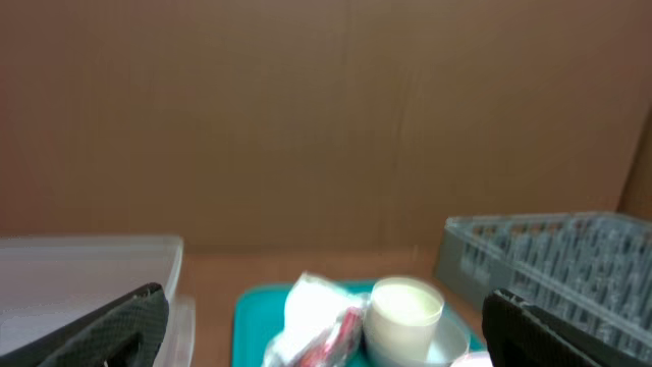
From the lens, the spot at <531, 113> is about 719 millimetres away.
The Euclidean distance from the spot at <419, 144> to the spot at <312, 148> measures 222 millimetres.
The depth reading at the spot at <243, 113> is 567 millimetres.
